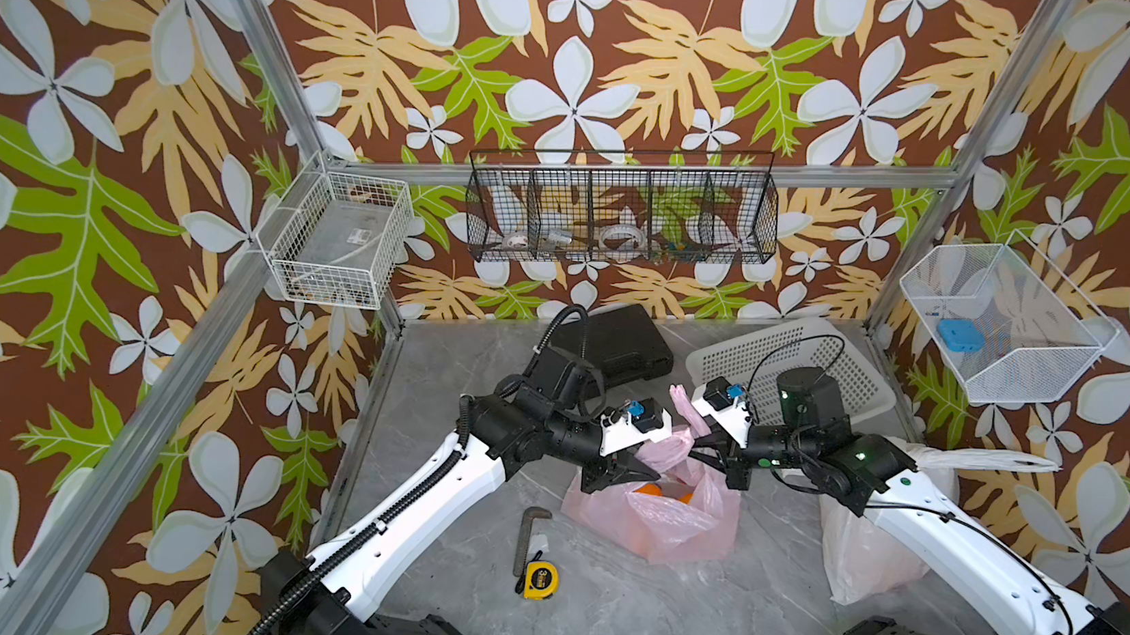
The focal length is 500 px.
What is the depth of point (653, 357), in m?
1.082
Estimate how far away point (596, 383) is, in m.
1.048
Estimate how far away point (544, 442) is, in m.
0.556
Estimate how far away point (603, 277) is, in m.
1.158
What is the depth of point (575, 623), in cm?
81.3
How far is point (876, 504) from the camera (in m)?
0.521
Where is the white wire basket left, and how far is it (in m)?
(337, 240), 0.864 m
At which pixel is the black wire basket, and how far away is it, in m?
(533, 205), 0.981 m
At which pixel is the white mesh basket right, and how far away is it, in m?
(1011, 327), 0.833 m
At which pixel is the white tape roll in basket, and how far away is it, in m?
(615, 235), 1.001 m
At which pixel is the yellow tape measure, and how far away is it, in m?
(539, 580), 0.826 m
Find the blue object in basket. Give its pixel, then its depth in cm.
(959, 334), 84.2 cm
